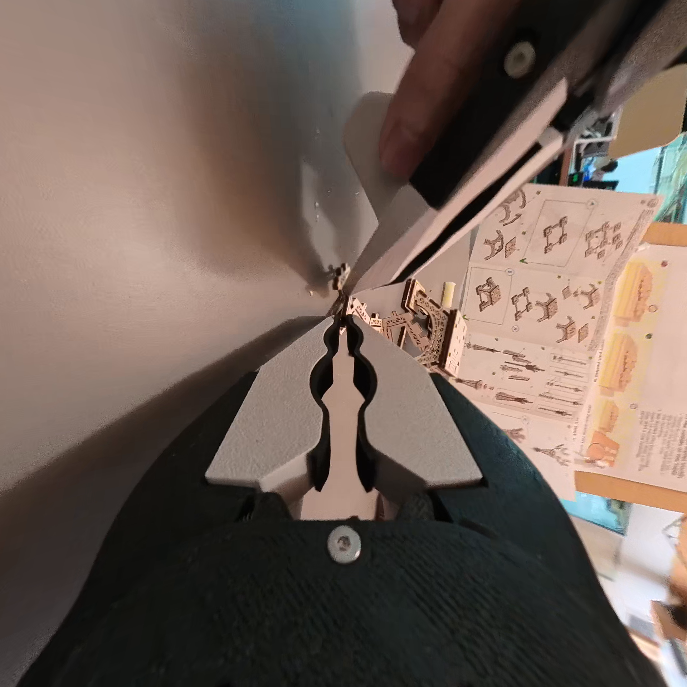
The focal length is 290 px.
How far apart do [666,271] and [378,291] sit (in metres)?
0.392

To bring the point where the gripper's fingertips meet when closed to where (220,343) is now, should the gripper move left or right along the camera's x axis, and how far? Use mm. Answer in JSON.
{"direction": "left", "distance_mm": 46}

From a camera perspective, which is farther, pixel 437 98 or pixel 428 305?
pixel 428 305

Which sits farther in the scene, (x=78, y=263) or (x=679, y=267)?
(x=679, y=267)

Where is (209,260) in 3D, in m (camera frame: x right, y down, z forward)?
(-0.047, -0.029, 0.101)

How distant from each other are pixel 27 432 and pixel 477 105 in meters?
0.139

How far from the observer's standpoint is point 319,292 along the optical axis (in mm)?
149

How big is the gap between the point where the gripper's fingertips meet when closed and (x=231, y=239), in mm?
66

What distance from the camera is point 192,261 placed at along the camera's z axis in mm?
97

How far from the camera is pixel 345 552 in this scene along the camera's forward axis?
5.3 centimetres

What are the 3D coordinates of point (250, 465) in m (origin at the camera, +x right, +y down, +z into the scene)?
(-0.021, 0.028, 0.066)

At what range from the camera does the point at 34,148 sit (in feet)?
0.216

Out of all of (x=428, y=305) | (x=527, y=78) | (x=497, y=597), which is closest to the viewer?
(x=497, y=597)

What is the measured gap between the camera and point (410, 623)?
0.041 meters

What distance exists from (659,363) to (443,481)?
457mm

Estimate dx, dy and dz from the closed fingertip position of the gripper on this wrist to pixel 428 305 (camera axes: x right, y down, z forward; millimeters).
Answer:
(67, -15, 74)

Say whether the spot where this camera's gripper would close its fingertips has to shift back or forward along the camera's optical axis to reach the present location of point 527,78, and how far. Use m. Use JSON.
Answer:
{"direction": "back", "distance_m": 0.087}

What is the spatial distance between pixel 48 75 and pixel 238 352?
86mm

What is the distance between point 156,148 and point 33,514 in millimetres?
104

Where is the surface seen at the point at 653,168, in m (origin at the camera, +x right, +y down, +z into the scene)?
(4.261, -2.402, 3.961)

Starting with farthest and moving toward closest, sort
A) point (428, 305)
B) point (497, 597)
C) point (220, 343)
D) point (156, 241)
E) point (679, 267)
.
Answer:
1. point (679, 267)
2. point (428, 305)
3. point (220, 343)
4. point (156, 241)
5. point (497, 597)

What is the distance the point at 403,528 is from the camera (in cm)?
5.2

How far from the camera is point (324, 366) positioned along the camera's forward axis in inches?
3.98

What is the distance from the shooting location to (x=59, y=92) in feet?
0.222

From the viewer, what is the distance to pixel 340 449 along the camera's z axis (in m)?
0.186

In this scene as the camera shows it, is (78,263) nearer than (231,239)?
Yes

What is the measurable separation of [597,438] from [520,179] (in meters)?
0.386
